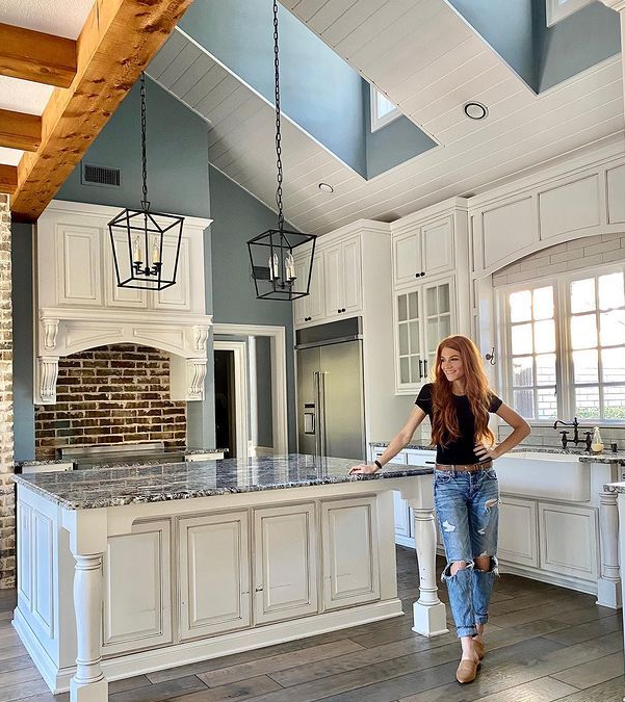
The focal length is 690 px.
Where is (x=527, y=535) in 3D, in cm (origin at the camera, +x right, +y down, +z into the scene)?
(137, 117, 440)

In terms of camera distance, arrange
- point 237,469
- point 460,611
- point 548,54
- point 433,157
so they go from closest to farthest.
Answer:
point 460,611 → point 237,469 → point 548,54 → point 433,157

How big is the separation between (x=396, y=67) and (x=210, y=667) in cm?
378

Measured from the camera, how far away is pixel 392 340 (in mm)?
6152

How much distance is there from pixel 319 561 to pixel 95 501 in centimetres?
132

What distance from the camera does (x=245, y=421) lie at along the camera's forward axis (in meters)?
7.01

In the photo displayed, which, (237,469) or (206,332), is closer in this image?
(237,469)

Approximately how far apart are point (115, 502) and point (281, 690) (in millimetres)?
1038

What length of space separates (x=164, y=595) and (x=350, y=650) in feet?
3.01

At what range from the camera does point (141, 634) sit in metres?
3.08

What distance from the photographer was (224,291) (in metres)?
6.76

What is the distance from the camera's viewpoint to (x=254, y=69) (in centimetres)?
553

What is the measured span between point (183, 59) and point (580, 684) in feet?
17.0

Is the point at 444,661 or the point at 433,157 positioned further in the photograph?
the point at 433,157

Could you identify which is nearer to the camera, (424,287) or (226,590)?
(226,590)

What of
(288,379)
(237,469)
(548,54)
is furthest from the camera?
(288,379)

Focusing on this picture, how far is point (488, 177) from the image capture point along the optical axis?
5.22 meters

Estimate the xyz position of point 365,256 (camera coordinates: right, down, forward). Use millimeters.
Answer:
(461, -822, 6035)

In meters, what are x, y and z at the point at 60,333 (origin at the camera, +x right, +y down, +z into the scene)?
(-1.93, -0.14, 5.29)

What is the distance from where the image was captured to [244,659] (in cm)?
319

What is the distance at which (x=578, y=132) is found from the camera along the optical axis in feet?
14.8

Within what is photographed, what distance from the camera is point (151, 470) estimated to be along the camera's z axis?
145 inches

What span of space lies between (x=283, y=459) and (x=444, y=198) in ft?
8.90
